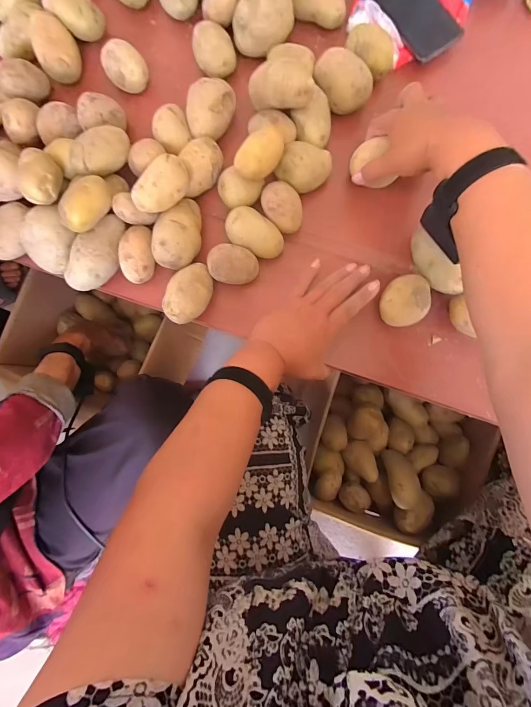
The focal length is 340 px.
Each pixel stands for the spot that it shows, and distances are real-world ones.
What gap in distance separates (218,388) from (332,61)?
422mm

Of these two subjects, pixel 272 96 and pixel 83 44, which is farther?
pixel 83 44

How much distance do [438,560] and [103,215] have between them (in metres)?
0.650

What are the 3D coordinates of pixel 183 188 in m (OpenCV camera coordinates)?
(-0.100, -0.201, 0.420)

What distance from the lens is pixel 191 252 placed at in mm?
431

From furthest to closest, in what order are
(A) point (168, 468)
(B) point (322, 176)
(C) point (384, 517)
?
(C) point (384, 517) > (B) point (322, 176) > (A) point (168, 468)

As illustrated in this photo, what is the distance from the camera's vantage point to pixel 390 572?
0.898ft

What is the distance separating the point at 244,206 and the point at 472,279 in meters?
0.274

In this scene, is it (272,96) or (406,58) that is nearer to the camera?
(272,96)

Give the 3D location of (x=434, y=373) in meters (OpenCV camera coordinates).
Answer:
(0.217, 0.025, 0.443)

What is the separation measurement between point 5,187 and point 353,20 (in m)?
0.500

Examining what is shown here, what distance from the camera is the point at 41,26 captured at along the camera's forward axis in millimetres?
443

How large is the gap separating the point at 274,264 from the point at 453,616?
394mm

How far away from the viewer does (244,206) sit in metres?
0.427

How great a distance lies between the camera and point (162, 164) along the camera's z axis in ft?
1.310

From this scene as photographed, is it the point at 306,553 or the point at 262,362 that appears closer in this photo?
the point at 262,362

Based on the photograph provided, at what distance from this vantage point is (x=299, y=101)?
1.302ft

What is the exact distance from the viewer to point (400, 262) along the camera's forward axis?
1.512 ft

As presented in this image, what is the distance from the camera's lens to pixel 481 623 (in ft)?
0.757

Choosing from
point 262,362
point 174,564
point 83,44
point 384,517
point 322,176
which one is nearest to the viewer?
point 174,564

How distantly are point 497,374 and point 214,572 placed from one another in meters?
0.371

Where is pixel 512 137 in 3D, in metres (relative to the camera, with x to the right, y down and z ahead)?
(0.357, -0.312, 0.497)

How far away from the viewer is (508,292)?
260 mm
